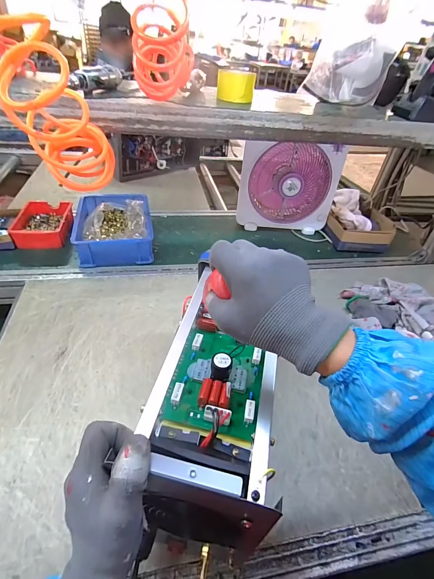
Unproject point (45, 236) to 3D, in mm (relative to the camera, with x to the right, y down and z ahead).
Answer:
(-498, -153, 876)

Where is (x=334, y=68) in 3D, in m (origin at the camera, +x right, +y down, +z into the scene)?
(0.228, -0.427, 0.585)

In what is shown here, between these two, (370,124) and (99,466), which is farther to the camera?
(370,124)

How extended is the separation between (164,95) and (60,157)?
20.7 cm

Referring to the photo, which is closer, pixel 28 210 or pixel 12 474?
pixel 12 474

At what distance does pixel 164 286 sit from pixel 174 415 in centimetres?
49.5

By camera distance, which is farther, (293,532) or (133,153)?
(133,153)

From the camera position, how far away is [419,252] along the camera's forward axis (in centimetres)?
105.9

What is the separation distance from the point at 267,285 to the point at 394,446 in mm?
154

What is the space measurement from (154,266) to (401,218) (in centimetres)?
96.0

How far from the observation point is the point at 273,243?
105.5cm

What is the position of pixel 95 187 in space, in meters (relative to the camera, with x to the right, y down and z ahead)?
(-0.213, -0.179, 0.528)

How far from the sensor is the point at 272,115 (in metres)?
0.677

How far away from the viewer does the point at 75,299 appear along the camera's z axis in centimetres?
73.3

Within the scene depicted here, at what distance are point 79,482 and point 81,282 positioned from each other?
24.32 inches

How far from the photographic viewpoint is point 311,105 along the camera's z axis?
0.820m

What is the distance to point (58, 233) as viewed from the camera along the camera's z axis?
0.882 metres

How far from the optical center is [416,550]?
1.427 feet

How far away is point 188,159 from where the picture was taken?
1.537 meters

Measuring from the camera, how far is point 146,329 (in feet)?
2.239

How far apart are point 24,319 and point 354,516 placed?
0.727m

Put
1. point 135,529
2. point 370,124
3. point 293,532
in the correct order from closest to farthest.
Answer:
point 135,529 → point 293,532 → point 370,124

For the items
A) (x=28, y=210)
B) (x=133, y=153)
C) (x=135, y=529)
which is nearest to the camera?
(x=135, y=529)
